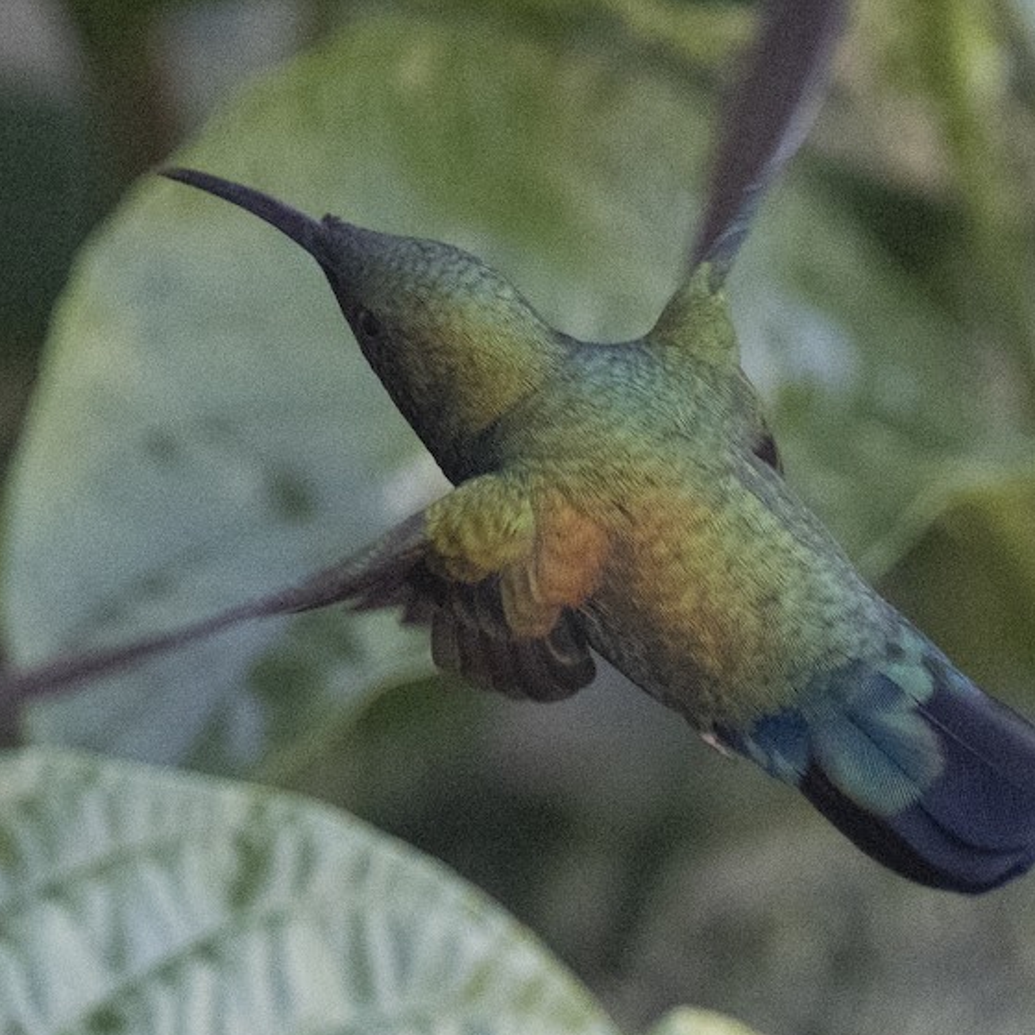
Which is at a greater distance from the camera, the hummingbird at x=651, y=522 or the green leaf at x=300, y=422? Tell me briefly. Looks like the green leaf.
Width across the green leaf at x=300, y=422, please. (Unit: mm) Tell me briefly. 83 millimeters, roughly.
